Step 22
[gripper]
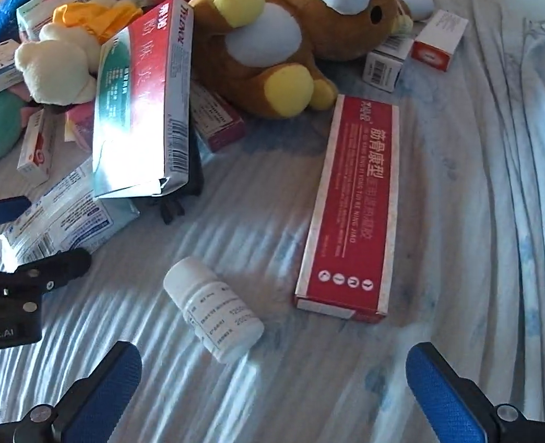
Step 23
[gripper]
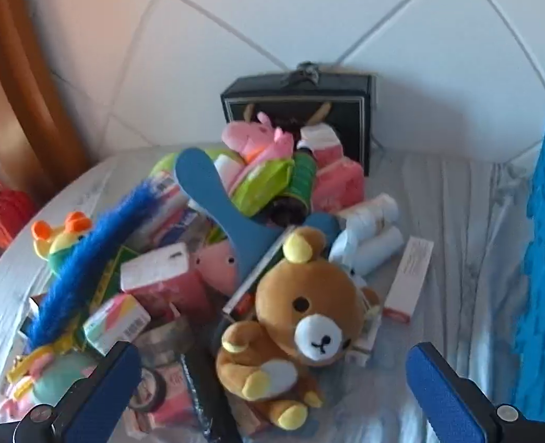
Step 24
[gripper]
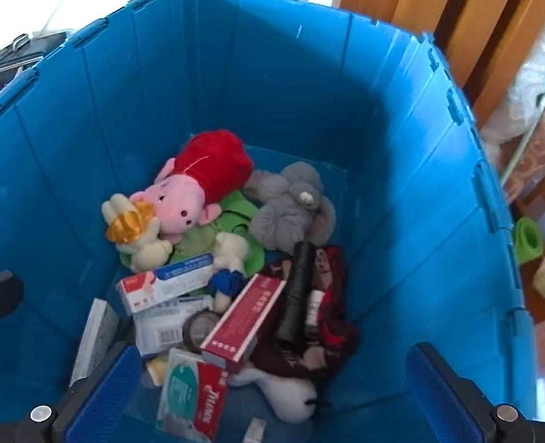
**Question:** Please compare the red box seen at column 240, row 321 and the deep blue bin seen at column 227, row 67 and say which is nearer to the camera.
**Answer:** the red box

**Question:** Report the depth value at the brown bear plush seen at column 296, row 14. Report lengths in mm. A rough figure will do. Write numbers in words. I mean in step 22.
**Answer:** one hundred seventy-nine millimetres

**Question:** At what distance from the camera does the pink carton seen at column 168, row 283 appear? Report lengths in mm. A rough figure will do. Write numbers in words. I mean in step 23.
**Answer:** three hundred forty-two millimetres

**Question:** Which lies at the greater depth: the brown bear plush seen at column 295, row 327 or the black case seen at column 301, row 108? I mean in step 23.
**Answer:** the black case

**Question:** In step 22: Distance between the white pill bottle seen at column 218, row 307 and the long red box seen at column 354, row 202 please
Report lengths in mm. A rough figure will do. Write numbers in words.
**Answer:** eighty-four millimetres

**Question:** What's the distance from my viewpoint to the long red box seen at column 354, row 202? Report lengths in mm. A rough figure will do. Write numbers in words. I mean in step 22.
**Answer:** one hundred sixty millimetres

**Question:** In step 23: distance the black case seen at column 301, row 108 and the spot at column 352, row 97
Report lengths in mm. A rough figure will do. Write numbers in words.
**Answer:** ninety millimetres

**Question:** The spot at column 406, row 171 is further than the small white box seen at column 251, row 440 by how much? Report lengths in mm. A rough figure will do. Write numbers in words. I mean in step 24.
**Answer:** sixty-two millimetres

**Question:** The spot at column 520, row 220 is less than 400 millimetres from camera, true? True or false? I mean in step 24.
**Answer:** false

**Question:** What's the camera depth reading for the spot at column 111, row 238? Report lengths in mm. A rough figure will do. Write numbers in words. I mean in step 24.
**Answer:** three hundred fifty-nine millimetres

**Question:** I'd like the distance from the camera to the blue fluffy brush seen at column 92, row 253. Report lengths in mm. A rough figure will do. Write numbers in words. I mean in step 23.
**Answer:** three hundred sixty-six millimetres

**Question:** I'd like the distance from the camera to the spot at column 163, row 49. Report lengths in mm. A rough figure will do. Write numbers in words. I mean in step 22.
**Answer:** one hundred thirty-four millimetres

